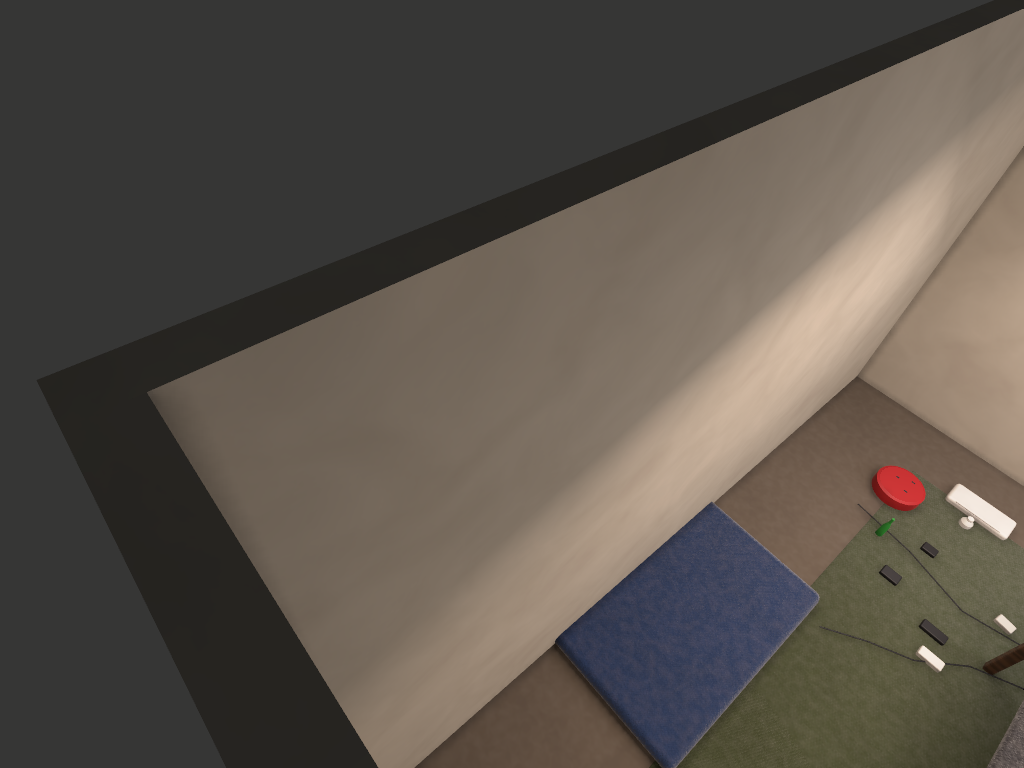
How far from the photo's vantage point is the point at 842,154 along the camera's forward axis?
5.078 feet

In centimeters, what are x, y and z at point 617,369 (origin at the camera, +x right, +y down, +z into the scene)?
(24.2, -3.3, 144.1)

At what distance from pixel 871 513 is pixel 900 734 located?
48.06 inches

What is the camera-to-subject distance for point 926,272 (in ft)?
11.947

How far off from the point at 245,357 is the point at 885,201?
214.5 centimetres

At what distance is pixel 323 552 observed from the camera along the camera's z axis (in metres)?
1.074

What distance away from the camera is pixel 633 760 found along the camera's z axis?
2.763 m

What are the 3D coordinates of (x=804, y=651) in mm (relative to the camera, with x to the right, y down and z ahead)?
(1458, 1334, 3135)

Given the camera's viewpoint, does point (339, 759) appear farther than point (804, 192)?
No

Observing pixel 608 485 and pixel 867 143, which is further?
pixel 608 485

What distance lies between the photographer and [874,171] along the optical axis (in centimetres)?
180.4

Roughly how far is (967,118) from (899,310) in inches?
78.23

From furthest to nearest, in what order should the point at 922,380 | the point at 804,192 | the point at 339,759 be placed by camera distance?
the point at 922,380 → the point at 804,192 → the point at 339,759

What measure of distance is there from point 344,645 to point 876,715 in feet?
9.170

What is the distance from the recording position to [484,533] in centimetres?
152.4

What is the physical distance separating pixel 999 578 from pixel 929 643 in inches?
26.88

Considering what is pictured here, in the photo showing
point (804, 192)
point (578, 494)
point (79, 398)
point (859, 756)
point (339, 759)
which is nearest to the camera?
point (339, 759)

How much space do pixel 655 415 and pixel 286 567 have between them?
116.5 cm

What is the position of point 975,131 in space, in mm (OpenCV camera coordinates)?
(1706, -929, 2314)

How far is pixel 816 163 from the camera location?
1.471m

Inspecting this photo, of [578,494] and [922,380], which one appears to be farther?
[922,380]

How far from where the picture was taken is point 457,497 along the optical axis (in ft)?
4.249

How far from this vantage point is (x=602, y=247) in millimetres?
1064
